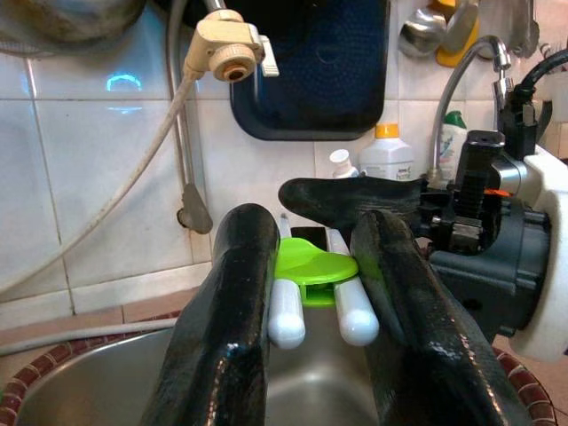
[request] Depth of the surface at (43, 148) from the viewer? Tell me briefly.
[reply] 42.3 cm or so.
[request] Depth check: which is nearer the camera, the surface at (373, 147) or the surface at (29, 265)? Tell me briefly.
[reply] Pretty sure it's the surface at (29, 265).
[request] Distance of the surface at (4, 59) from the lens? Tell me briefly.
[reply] 40.0 cm, roughly.
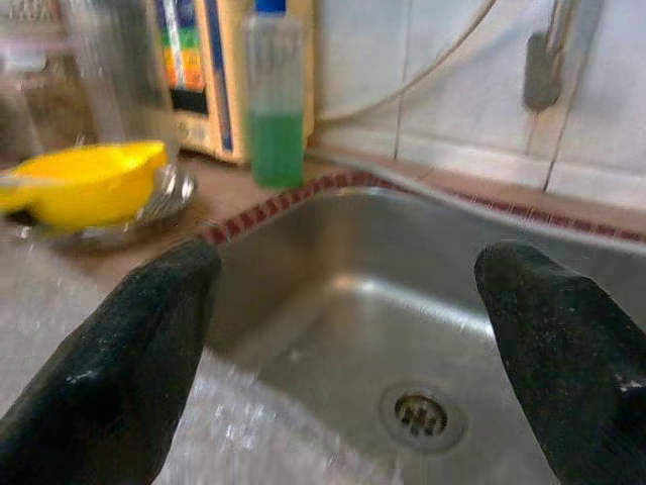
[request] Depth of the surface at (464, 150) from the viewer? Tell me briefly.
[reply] 49.4 cm or so.
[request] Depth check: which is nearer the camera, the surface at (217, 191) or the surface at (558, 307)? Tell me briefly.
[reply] Pretty sure it's the surface at (558, 307).
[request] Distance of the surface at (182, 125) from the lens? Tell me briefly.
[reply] 50.2 cm, roughly.
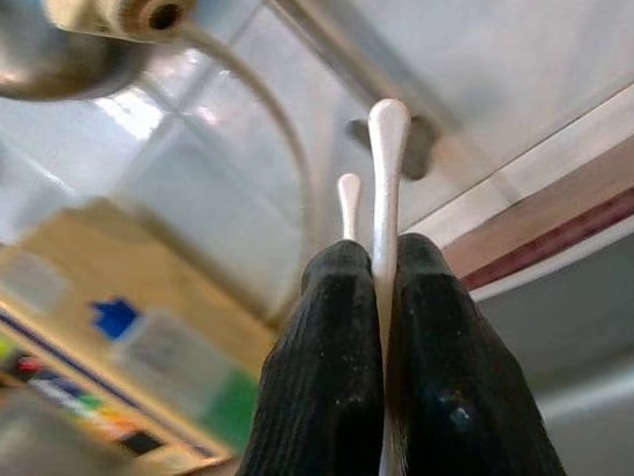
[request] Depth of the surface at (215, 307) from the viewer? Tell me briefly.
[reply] 49.8 cm or so.
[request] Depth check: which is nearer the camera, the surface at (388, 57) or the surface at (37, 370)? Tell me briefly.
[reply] Pretty sure it's the surface at (388, 57).
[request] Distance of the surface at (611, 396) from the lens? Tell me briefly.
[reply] 36.9 cm, roughly.
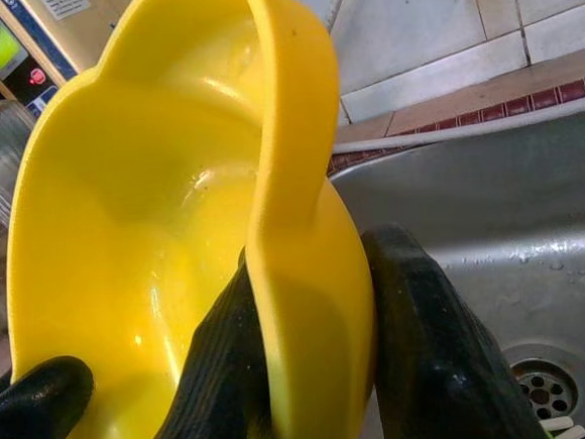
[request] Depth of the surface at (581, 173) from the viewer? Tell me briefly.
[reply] 32.9 cm or so.
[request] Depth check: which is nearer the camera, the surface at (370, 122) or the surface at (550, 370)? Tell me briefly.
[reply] Pretty sure it's the surface at (550, 370).
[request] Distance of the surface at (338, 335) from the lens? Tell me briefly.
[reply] 6.2 cm, roughly.
